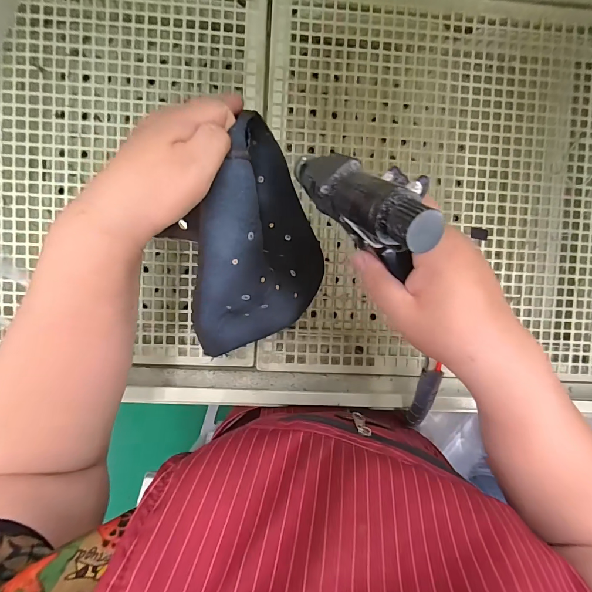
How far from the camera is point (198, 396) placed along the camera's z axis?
1.210 feet

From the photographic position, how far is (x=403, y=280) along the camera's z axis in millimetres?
219

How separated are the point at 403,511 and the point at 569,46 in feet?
1.769

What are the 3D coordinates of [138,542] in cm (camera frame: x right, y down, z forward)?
(-7.4, 11.8, 16.2)

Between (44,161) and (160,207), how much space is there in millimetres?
286

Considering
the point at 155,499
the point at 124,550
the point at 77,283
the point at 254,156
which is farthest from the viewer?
the point at 254,156

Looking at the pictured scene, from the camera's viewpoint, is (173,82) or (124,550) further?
(173,82)

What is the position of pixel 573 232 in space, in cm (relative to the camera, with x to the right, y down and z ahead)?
(33.9, -7.6, 39.5)

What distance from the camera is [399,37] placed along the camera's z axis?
40.0 cm

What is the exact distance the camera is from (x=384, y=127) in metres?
0.401

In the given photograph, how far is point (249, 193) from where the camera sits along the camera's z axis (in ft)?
0.897

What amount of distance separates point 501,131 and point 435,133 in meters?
0.080

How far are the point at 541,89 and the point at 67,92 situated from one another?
0.540m

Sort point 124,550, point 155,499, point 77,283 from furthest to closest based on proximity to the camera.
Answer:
point 77,283 > point 155,499 > point 124,550

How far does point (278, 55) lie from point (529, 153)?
0.312 meters

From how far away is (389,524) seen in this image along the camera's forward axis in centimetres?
18.0

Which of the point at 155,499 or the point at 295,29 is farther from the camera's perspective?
the point at 295,29

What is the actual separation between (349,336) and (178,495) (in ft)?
0.844

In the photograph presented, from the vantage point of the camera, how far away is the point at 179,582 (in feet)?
0.499

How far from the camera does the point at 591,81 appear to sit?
39.6 centimetres

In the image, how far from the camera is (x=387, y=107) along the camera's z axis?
1.317 feet

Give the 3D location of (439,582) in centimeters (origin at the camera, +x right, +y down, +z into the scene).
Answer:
(7.0, 14.0, 15.4)
